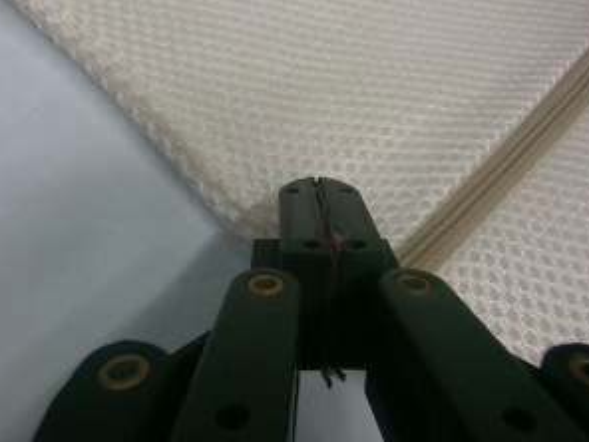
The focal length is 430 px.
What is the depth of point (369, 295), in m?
0.075
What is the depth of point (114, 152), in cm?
11.4
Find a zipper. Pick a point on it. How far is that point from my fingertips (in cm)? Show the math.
Where the fingertips would meet: pixel (311, 232), depth ≈ 11.4 cm
Zipper: pixel (430, 245), depth ≈ 10.2 cm
Ahead = object depth - fingertip depth = 10.2 - 11.4 = -1.2 cm
Right of the fingertips ≈ 2.7 cm
Down from the fingertips ≈ 0.3 cm
Straight-line distance = √(ahead² + right² + down²) = √((-1.2)² + 2.7² + 0.3²) = 3.0 cm
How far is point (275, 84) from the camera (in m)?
0.125
